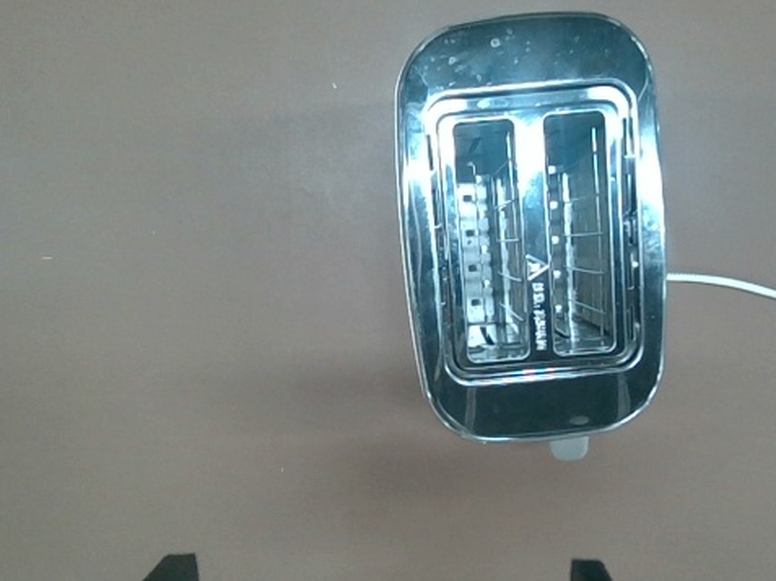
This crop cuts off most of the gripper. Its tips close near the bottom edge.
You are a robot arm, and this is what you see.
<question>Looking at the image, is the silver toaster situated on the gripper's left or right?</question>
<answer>right</answer>
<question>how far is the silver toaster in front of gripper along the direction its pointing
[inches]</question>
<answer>8.7</answer>
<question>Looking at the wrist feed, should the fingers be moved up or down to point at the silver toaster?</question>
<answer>up</answer>
